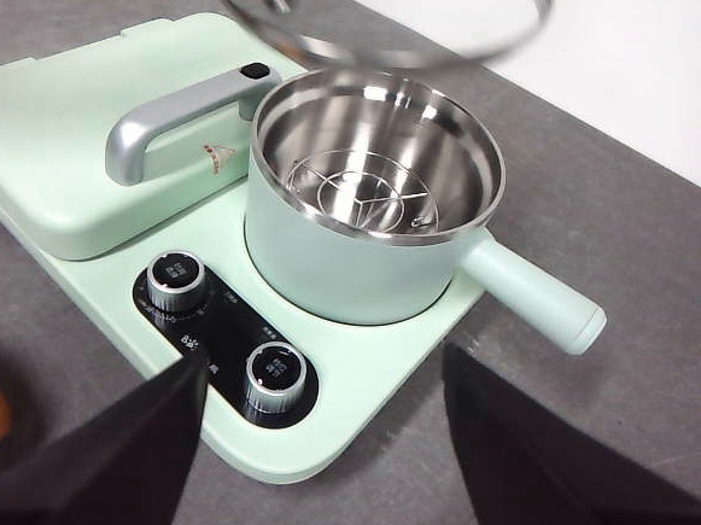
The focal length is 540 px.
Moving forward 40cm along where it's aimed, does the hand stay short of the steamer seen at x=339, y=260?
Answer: no
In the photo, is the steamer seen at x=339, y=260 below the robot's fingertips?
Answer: no
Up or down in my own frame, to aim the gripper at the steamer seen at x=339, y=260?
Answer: down
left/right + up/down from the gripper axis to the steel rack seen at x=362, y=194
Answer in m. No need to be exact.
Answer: right 0.03m, down 0.04m
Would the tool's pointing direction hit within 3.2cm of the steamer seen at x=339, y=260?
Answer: no
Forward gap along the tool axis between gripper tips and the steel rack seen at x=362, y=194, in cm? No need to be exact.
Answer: 27cm
